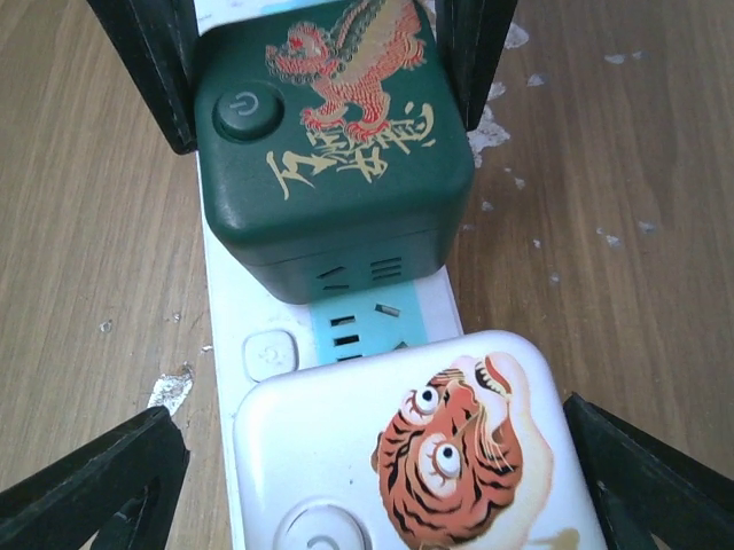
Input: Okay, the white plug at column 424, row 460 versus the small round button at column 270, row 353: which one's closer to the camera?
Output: the white plug
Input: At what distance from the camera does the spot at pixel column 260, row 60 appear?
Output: 4 inches
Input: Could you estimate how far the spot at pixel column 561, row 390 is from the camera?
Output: 6 inches
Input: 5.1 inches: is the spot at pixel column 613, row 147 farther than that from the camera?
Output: yes
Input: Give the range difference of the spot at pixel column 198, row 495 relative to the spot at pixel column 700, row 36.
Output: -2 inches
